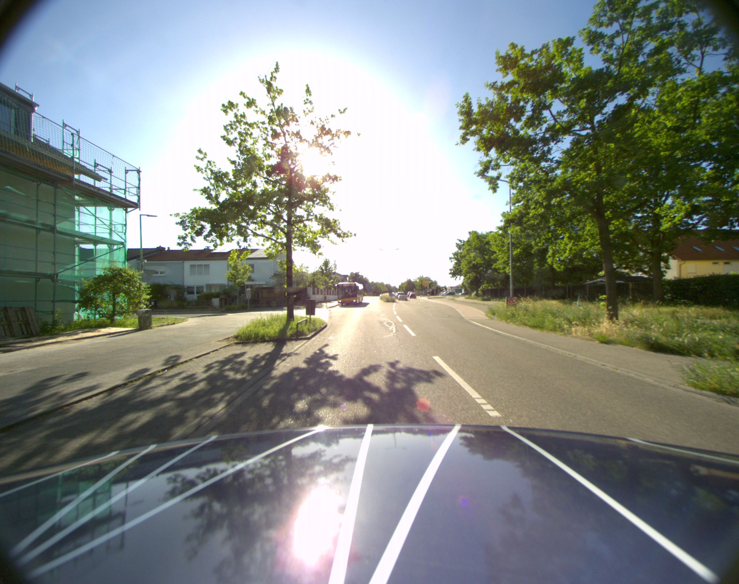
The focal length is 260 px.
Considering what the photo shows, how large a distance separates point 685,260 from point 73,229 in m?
61.5

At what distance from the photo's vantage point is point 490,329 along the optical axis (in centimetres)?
1216

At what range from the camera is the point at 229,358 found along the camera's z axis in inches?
267

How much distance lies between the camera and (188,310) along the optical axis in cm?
2646

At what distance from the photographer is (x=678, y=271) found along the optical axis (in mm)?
35502

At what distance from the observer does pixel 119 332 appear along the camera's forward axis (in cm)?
1002

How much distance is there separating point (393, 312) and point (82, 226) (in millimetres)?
18545

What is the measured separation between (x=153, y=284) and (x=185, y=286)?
11.9 feet

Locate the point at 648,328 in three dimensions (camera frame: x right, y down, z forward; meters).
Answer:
(8.90, 1.09, 8.31)

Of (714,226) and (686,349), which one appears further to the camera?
(714,226)

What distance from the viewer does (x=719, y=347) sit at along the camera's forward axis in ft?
18.3

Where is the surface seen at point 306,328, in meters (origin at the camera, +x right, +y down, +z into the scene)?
(-2.53, 1.33, 10.14)

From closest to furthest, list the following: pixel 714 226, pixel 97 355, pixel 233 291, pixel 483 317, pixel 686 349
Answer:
1. pixel 686 349
2. pixel 97 355
3. pixel 714 226
4. pixel 483 317
5. pixel 233 291

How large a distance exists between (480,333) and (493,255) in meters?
27.7

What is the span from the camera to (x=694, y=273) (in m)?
35.6

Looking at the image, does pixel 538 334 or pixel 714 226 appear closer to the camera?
pixel 538 334

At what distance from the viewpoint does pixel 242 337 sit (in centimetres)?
846

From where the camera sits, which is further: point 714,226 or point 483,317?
point 483,317

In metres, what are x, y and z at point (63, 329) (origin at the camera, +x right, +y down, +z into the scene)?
(-13.09, 1.48, 11.06)

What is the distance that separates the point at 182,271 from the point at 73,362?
33.8 metres

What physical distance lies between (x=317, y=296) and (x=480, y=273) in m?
24.4

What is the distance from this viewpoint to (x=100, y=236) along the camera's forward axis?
1253 cm

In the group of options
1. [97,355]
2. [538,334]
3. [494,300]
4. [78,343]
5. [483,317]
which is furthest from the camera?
[494,300]
